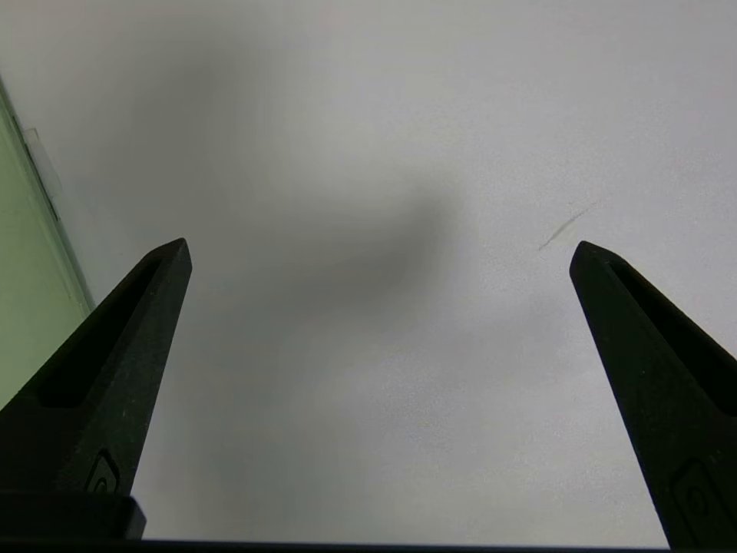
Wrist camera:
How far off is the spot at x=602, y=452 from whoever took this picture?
about 8.6 inches
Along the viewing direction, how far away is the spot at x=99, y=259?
about 8.5 inches
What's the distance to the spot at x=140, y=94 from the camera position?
about 8.2 inches
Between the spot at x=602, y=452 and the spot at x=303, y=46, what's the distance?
about 8.3 inches
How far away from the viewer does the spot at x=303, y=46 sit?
about 8.0 inches
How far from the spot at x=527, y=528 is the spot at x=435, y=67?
about 7.9 inches
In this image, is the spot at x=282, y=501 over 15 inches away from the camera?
nope
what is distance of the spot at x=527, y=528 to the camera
about 8.8 inches
